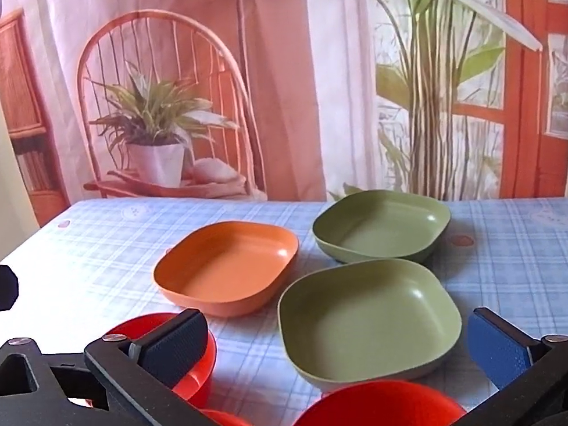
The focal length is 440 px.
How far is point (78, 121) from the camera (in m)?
0.795
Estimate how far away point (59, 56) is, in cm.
72.7
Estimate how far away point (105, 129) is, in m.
0.783
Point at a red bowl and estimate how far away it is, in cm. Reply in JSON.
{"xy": [371, 405], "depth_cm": 26.8}
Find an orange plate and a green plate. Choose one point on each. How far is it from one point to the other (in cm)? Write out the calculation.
Orange plate: at (226, 269), depth ≈ 48.1 cm
Green plate: at (374, 319), depth ≈ 38.7 cm
Difference in the image plane ≈ 16.3 cm
Depth difference = 48.1 - 38.7 = 9.4 cm
Straight-line distance = √(difference in the image plane² + depth difference²) = √(16.3² + 9.4²) = 18.8 cm
